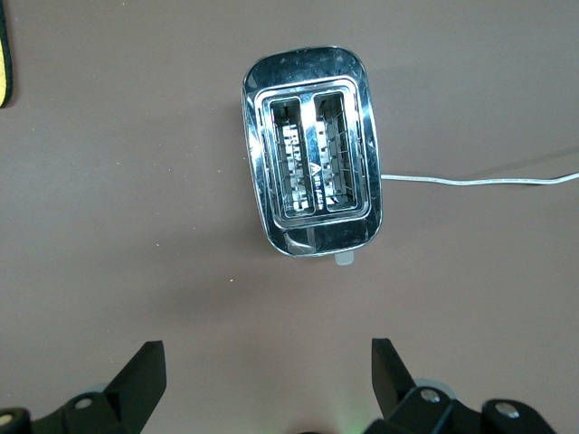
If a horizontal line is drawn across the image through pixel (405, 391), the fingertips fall above it.
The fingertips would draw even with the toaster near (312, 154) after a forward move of 270 millimetres.
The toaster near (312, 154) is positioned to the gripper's right.
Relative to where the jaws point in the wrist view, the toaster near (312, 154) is 106 millimetres up.
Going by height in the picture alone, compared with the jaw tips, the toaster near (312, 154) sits higher.
